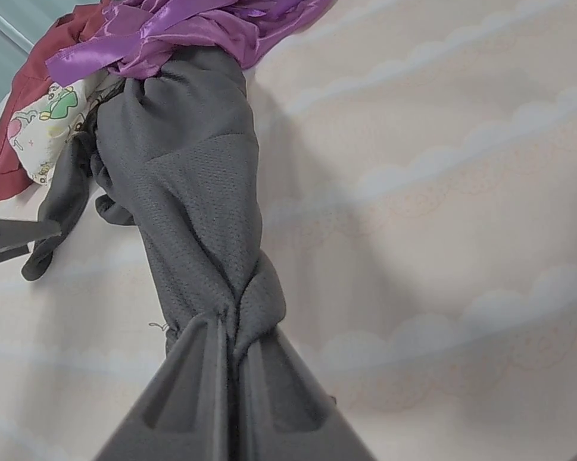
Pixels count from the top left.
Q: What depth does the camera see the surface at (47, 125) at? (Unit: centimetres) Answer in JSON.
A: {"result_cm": 24}
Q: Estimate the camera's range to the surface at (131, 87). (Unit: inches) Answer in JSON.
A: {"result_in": 8}
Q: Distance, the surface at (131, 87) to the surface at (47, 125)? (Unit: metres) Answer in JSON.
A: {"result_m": 0.11}
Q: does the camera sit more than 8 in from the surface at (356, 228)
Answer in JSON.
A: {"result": false}
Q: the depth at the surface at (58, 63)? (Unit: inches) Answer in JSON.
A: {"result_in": 9}
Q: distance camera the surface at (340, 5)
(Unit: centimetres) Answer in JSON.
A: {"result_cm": 23}
